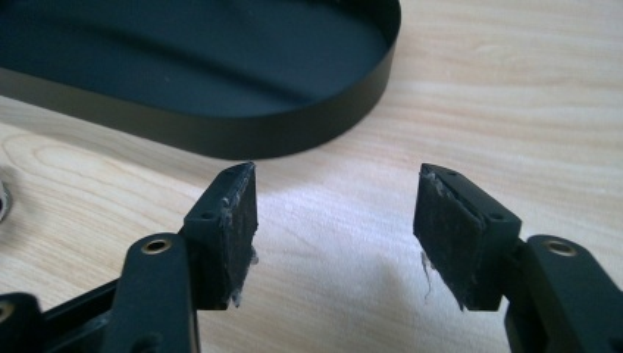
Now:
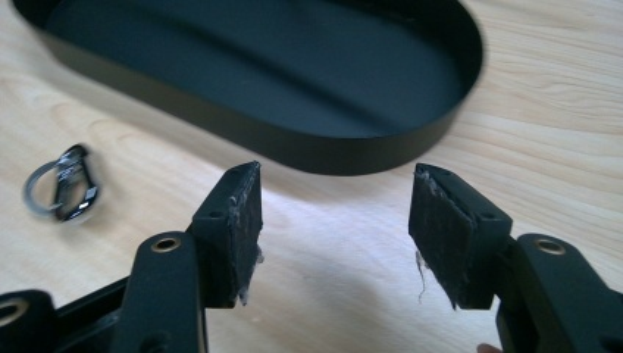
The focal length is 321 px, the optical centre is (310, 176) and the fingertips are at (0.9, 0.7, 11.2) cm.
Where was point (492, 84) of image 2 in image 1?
[421, 51]
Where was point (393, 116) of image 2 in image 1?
[321, 94]
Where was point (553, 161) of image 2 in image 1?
[485, 118]
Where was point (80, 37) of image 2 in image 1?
out of view
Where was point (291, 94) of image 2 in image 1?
[217, 85]
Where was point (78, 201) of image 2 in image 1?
out of view
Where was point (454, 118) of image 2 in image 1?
[385, 88]
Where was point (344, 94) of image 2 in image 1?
[271, 78]
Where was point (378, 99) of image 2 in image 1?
[306, 78]
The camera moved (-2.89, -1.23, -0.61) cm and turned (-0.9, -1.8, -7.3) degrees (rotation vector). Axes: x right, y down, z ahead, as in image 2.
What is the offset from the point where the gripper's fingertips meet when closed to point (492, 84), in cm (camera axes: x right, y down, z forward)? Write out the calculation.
In image 1: (421, 51)
Lens distortion: small
Without the rotation = (421, 51) rotated by (0.9, 1.8, 7.3) degrees = (449, 60)
Shift in x = 449 - 492 = -43 px
Pixels from centre = 449 - 310 = 139 px
Depth = (focal length * move right - pixels from centre * move ahead) / shift = (321 * (-2.89) - 139 * (-0.61)) / (-43) = (-927.69 - (-84.79)) / (-43) = -842.9 / (-43) = 19.6 cm
Right of the camera = (x - centre x) * depth / focal length = (492 - 310) * 19.6 / 321 = 11.1 cm
Down from the camera = (y - centre y) * depth / focal length = (84 - 176) * 19.6 / 321 = -5.6 cm
Offset = (right, down, depth) - fingertips = (11.1, -5.6, 19.6) - (0.9, 0.7, 11.2) = (10.2, -6.3, 8.4) cm
Is that point where the fingertips would close? no
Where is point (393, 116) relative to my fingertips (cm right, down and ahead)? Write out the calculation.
In image 1: (321, 94)
Lens distortion: small
Without the rotation = (321, 94) rotated by (0.9, 1.8, 7.3) degrees = (342, 91)
Shift in x = 342 - 393 = -51 px
Pixels from centre = 342 - 310 = 32 px
Depth = (focal length * move right - pixels from centre * move ahead) / shift = (321 * (-2.89) - 32 * (-0.61)) / (-51) = (-927.69 - (-19.52)) / (-51) = -908.17 / (-51) = 17.8 cm
Right of the camera = (x - centre x) * depth / focal length = (393 - 310) * 17.8 / 321 = 4.6 cm
Down from the camera = (y - centre y) * depth / focal length = (116 - 176) * 17.8 / 321 = -3.3 cm
Offset = (right, down, depth) - fingertips = (4.6, -3.3, 17.8) - (0.9, 0.7, 11.2) = (3.7, -4.0, 6.6) cm
Is that point where the fingertips would close? no
